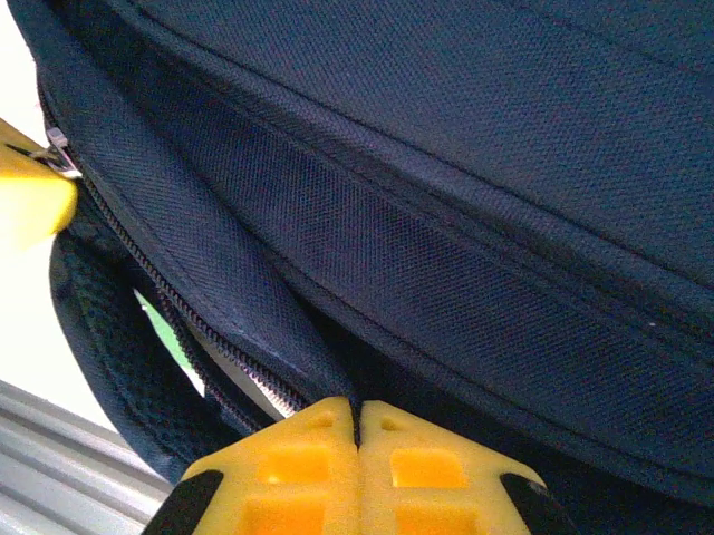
the spot at pixel (37, 451) camera distance	0.294 m.
farther one between the spot at pixel (289, 210) and the spot at pixel (698, 133)	The spot at pixel (289, 210).
the spot at pixel (350, 185) range from camera	0.092 m.
viewer distance to the spot at pixel (437, 336)	0.091 m.
depth at the spot at pixel (111, 143)	0.101 m.
the spot at pixel (37, 451) → the spot at pixel (509, 32) length	0.366 m.
